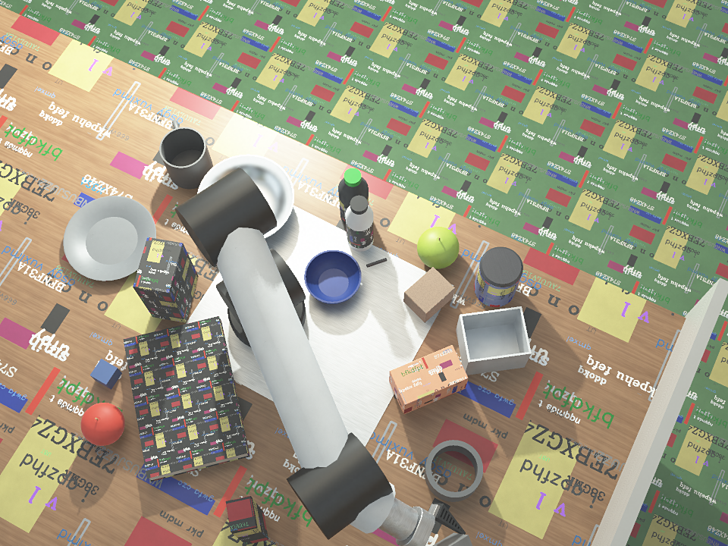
- Compare the mug at x=185, y=153 with pixel x=316, y=362: which one is closer to the camera?
- Pixel x=316, y=362.
- camera-to-pixel x=639, y=99 minus camera-to-can at x=498, y=276 (metres)?
- 1.1 m.
- How far from the camera would you say the box at x=166, y=280 is (metres)?
- 1.6 m.
- Has the bottle at x=359, y=224 got more than 0.67 m of space between it and the camera?
- Yes.
- what depth is pixel x=513, y=262 at
(in metres)
- 1.6 m.
- distance camera pixel x=371, y=212
(in metres)
- 1.7 m.
- Need depth of pixel x=178, y=339 from the camera. (in metres)
- 1.7 m.
